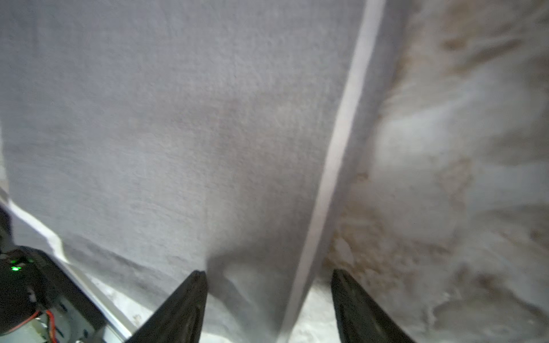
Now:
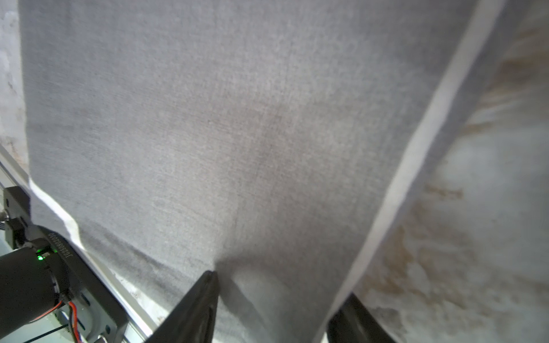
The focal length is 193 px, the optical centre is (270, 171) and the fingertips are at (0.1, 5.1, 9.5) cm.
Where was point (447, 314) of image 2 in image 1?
[369, 280]
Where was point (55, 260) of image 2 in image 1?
[31, 270]
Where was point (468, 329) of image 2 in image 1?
[386, 291]
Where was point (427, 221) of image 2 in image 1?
[346, 200]
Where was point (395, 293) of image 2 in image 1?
[328, 266]
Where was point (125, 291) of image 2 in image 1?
[102, 294]
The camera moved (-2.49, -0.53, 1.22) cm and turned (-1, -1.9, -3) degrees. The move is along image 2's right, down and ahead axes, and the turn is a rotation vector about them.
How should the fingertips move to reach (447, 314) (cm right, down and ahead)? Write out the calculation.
Match in image 1: (369, 280)
Lens distortion: small
Without the rotation = (369, 280) rotated by (1, 1.9, 3) degrees = (370, 283)
Disparity in x = 370 − 447 = -77 px
Pixels from centre = 370 − 270 = 100 px
Depth = (focal length × move right − pixels from centre × move ahead) ÷ disparity = (193 × (-2.49) − 100 × 1.22) ÷ (-77) = (-480.57 − 122) ÷ (-77) = -602.57 ÷ (-77) = 7.8 cm
Right of the camera ≈ 7.2 cm
Down from the camera ≈ 5.5 cm
Offset = (right, down, depth) − fingertips = (7.2, 5.5, 7.8) − (0.1, 5.1, 9.5) = (7.1, 0.4, -1.7) cm
Is that point where the fingertips would close? no
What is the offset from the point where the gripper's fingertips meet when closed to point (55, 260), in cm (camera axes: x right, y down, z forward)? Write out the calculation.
Match in image 1: (31, 270)
Lens distortion: small
Without the rotation = (31, 270) rotated by (1, 1.9, 3) degrees = (44, 250)
Disparity in x = 44 − 55 = -11 px
Pixels from centre = 44 − 270 = -226 px
Depth = (focal length × move right − pixels from centre × move ahead) ÷ disparity = (193 × (-2.49) − (-226) × 1.22) ÷ (-11) = (-480.57 − (-275.72)) ÷ (-11) = -204.85 ÷ (-11) = 18.6 cm
Right of the camera ≈ -20.8 cm
Down from the camera ≈ 8.1 cm
Offset = (right, down, depth) − fingertips = (-20.8, 8.1, 18.6) − (0.1, 5.1, 9.5) = (-20.9, 3.0, 9.1) cm
Is that point where the fingertips would close? no
